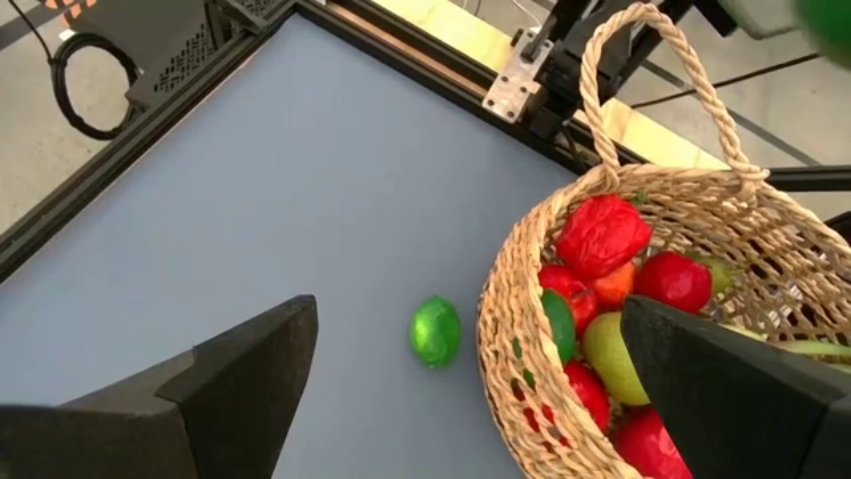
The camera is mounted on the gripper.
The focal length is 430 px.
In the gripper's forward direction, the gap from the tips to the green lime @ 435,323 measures 10.3 in.
